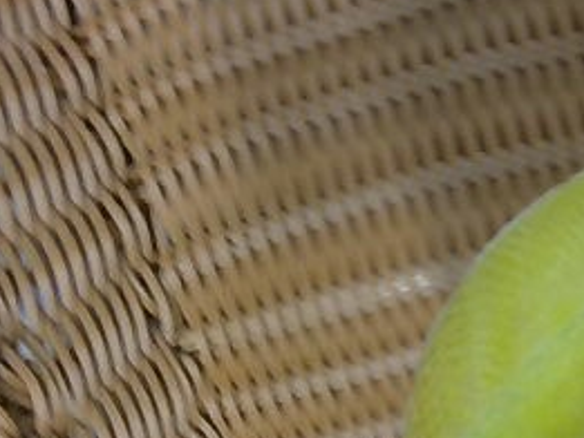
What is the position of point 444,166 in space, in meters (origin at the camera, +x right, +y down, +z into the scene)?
(0.039, -0.013, 0.265)

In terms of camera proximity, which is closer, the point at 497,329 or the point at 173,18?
the point at 497,329

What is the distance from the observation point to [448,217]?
0.268 meters

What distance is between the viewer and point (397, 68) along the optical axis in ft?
0.859

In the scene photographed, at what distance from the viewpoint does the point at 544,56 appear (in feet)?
0.836

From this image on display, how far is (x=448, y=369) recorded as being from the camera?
0.450 ft

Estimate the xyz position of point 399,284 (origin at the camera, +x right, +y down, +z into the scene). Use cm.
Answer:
(2.8, 1.7, 27.4)

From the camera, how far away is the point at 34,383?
253 millimetres

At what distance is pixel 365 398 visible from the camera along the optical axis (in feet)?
0.928

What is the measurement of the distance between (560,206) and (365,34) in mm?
127

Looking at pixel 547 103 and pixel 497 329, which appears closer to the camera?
pixel 497 329

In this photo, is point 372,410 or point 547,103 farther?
point 372,410

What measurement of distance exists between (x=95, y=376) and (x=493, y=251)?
0.468ft

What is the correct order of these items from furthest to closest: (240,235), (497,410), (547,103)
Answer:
(240,235) > (547,103) > (497,410)

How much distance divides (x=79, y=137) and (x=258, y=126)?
0.045m

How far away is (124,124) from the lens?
277mm

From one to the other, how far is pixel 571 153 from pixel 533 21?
0.034 meters

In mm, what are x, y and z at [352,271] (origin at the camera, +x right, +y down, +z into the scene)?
(16, 14, 276)

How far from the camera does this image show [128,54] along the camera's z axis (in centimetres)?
27.2

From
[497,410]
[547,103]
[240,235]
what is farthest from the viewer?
[240,235]

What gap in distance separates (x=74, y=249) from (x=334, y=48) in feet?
0.267

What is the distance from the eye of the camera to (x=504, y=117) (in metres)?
0.260

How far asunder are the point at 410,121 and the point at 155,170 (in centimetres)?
6.8
